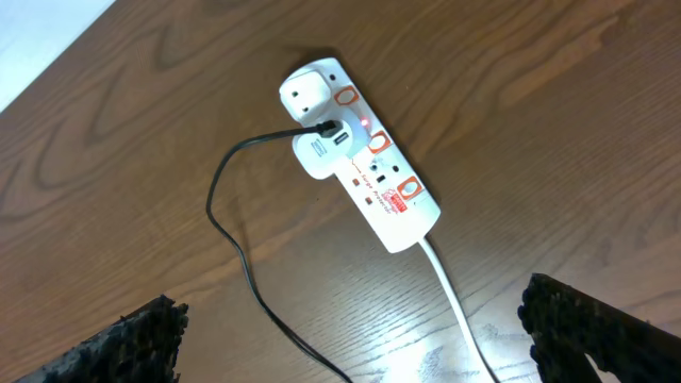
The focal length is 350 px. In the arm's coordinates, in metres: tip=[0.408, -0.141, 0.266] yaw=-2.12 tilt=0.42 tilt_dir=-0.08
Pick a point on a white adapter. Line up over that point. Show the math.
White adapter: at (355, 153)
Where the gripper would land: (388, 210)
Error right in the image ~ -0.028 m
Error up in the image ~ 0.054 m
Image right, in the arm's axes = (cos(yaw), sin(yaw)) = (cos(-2.12), sin(-2.12)) = (-0.522, -0.853)
Image up, in the arm's axes = (-sin(yaw), cos(yaw)) = (0.853, -0.522)
Move = error right * image right + error up * image up = -0.028 * (-0.522, -0.853) + 0.054 * (0.853, -0.522) = (0.061, -0.004) m
New position = tip + move = (0.408, -0.141) + (0.061, -0.004) = (0.469, -0.145) m
Distance to move = sqrt(0.061**2 + (-0.004)**2) = 0.061 m
Lined up to begin with (within 0.02 m)? 0.061 >= 0.02, so no
